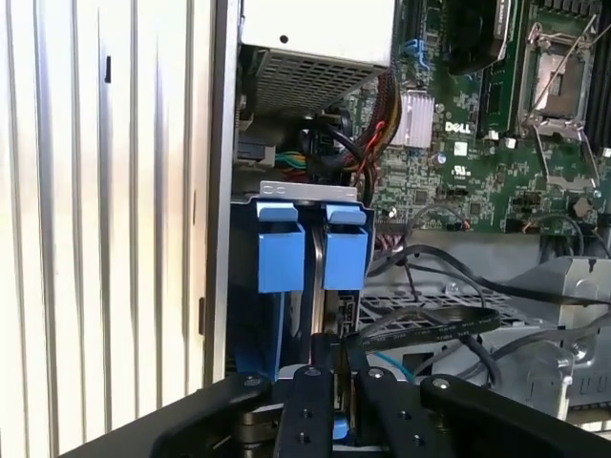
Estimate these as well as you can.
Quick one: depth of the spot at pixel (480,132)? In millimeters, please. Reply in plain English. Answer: From the viewpoint of this photo, the spot at pixel (480,132) is 332 millimeters away.
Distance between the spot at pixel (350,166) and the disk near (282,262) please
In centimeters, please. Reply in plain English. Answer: The distance separating the spot at pixel (350,166) and the disk near (282,262) is roughly 11.5 centimeters.
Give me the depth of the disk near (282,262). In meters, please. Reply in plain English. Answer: The distance between the lens and the disk near (282,262) is 0.164 meters.
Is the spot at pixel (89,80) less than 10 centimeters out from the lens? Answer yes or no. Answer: no
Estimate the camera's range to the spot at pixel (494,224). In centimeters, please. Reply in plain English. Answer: The camera sees the spot at pixel (494,224) at a depth of 35.6 centimeters.
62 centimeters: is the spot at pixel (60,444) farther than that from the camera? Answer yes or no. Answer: no
